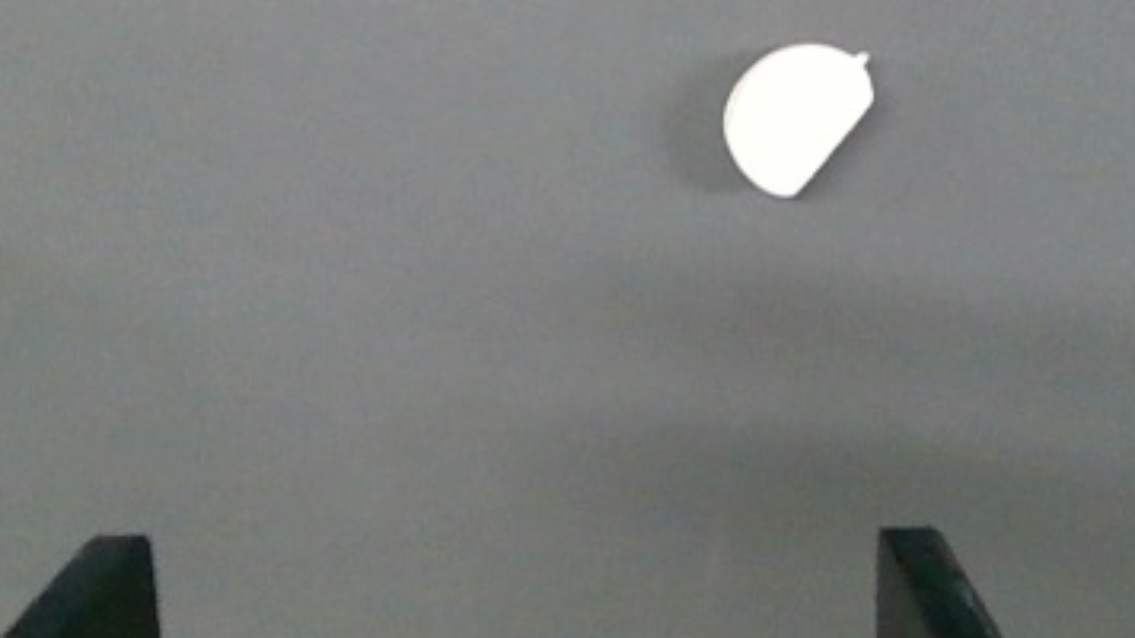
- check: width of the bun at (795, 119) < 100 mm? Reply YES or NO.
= YES.
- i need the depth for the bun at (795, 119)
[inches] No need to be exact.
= 19
